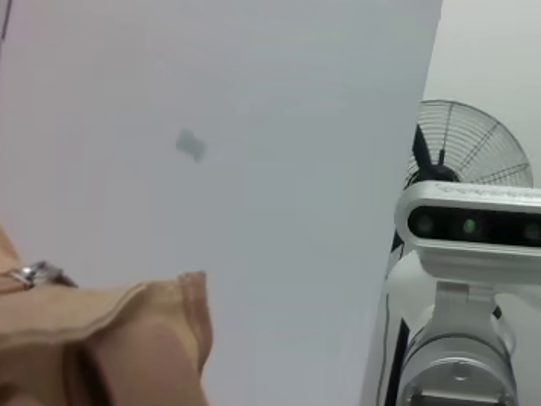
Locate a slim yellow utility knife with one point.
not in frame
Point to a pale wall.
x=250, y=53
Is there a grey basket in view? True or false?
false
